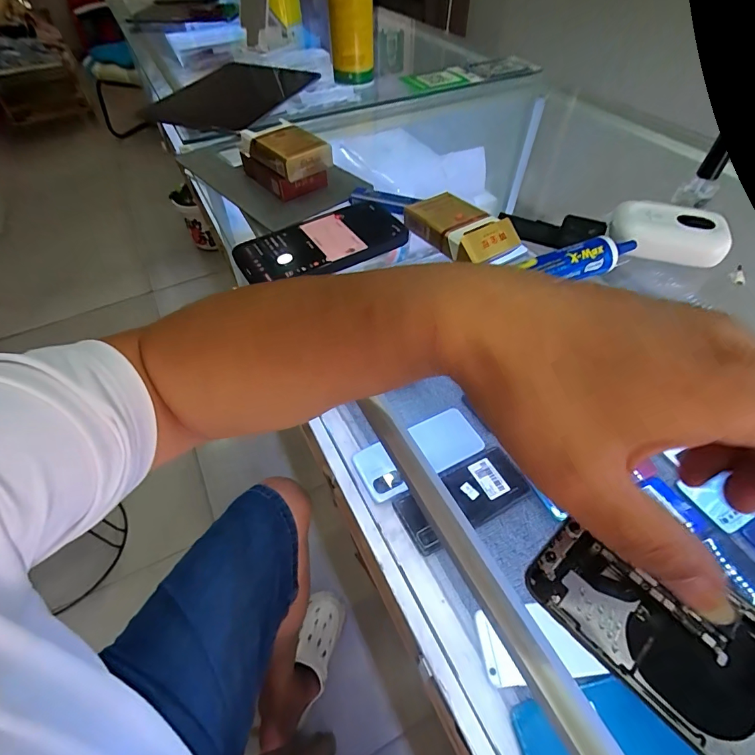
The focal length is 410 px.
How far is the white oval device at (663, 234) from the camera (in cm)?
35.6
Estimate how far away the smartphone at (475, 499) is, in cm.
50.7
